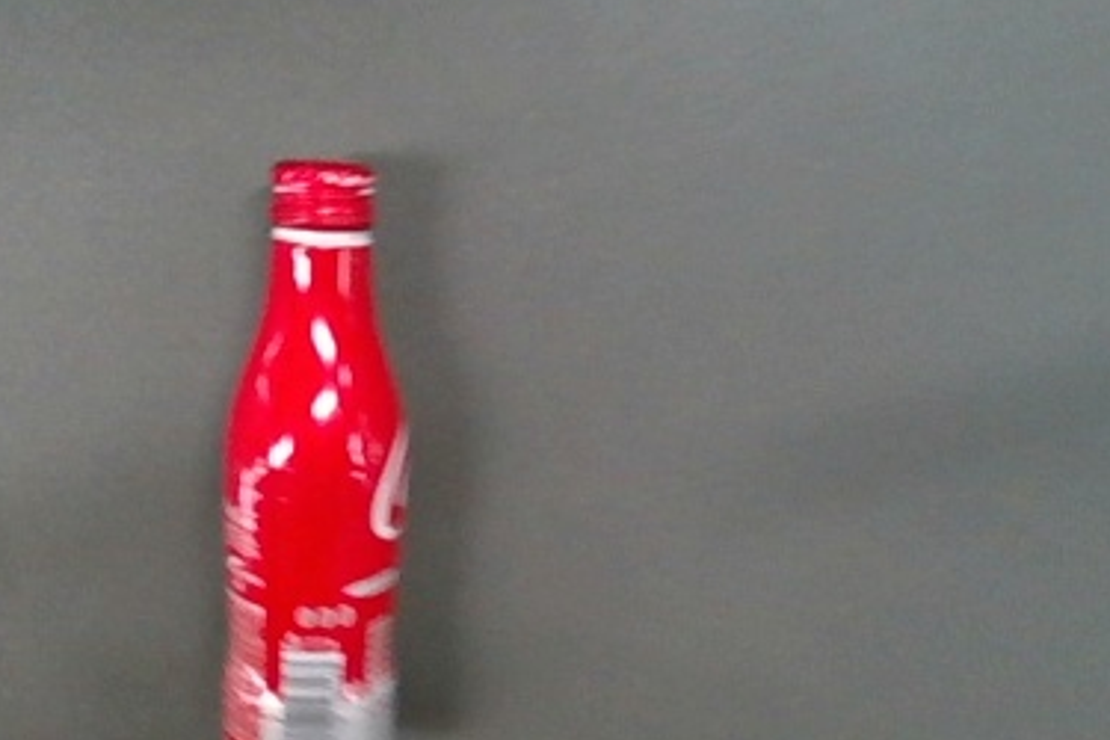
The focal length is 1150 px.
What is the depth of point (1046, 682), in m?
0.36
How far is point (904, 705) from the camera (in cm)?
37.0
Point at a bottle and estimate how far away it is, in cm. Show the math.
Pixel: (318, 430)
Edges: (226, 480), (404, 490)
Apparent span = sqrt((404 - 226)^2 + (490 - 480)^2) = 178 px
Real span: about 4.9 cm
Distance = focal length * real span / apparent span = 1150 * 4.9 / 178 = 31.7 cm
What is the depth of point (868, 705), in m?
0.37
